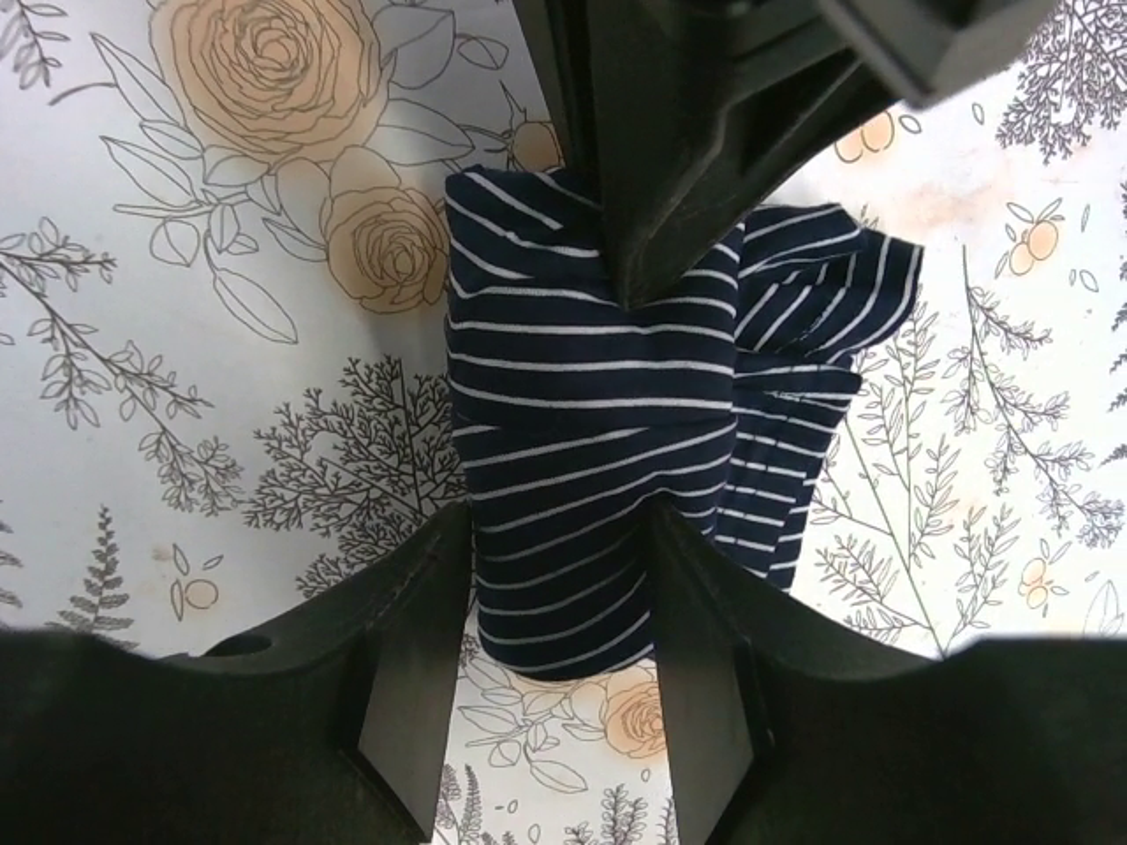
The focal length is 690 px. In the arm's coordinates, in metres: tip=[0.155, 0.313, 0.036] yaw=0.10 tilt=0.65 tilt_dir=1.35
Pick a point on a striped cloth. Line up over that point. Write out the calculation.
Striped cloth: pixel (707, 396)
Going straight down, the gripper lands at: (557, 519)
Offset right in the picture ≈ 0.025 m
Offset up in the picture ≈ 0.029 m
Picture right, in the arm's axes = (cos(yaw), sin(yaw)) = (cos(0.10), sin(0.10)) = (0.995, 0.100)
Picture up, in the arm's axes = (-sin(yaw), cos(yaw)) = (-0.100, 0.995)
Move = offset right × picture right + offset up × picture up = 0.025 × (0.995, 0.100) + 0.029 × (-0.100, 0.995) = (0.022, 0.031) m
Target = tip + move = (0.155, 0.313) + (0.022, 0.031) = (0.177, 0.344) m
Distance to move = √(0.022² + 0.031²) = 0.038 m
Lined up before moving (within 0.02 m)? 0.038 ≥ 0.02, so no
